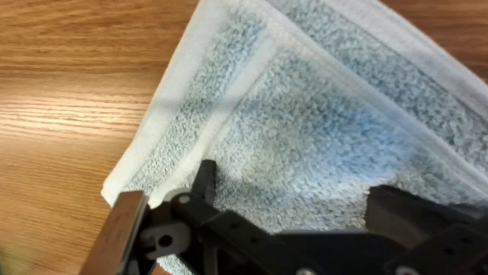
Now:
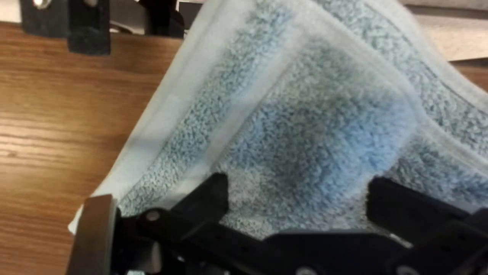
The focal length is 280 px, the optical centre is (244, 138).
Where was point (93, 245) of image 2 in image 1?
on the gripper
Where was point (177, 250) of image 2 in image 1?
on the gripper
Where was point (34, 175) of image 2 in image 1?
out of view
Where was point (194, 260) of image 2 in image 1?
on the gripper
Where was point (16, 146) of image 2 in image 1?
out of view
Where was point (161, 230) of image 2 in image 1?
on the gripper
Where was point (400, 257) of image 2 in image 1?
on the gripper
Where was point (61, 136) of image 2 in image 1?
out of view
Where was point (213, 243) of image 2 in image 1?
on the gripper
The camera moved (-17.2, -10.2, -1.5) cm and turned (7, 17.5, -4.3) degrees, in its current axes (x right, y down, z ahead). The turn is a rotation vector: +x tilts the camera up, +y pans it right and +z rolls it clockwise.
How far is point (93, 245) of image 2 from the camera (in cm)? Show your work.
In image 1: it moves with the camera, so can't triangulate
Depth ≈ 8.6 cm
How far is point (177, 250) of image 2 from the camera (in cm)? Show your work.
In image 1: it moves with the camera, so can't triangulate
Depth ≈ 8.5 cm
